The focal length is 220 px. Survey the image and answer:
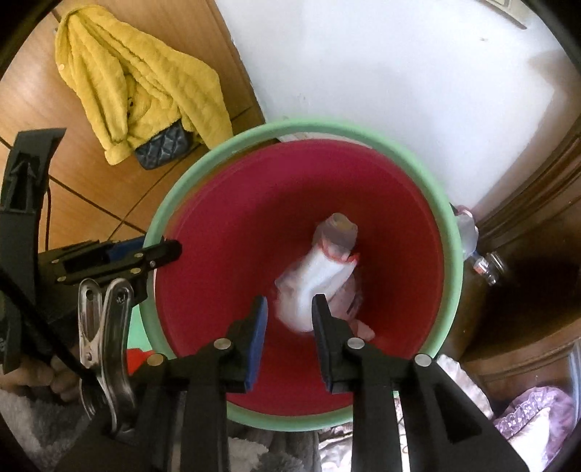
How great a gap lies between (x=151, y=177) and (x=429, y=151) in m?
0.964

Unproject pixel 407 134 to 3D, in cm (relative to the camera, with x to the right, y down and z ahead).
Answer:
(23.4, -22.1, 36.6)

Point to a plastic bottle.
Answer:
(484, 270)

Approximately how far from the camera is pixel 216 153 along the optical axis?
0.173 m

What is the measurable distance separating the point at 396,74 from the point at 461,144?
6.38 inches

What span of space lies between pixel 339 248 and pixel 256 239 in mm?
121

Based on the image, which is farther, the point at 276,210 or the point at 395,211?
the point at 276,210

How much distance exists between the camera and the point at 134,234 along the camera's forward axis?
2.952ft

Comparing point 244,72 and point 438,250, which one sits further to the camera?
point 244,72

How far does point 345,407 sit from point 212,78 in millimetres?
822

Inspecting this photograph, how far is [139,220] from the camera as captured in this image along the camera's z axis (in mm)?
891

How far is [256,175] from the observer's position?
220mm

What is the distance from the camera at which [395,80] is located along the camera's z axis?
281mm

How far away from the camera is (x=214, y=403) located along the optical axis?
0.167 ft

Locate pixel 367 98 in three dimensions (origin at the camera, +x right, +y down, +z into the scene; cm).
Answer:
(16.1, -30.8, 37.9)

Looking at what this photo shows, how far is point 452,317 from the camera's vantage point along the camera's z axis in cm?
12.3

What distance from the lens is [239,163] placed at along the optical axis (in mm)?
200

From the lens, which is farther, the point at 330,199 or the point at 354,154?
the point at 330,199
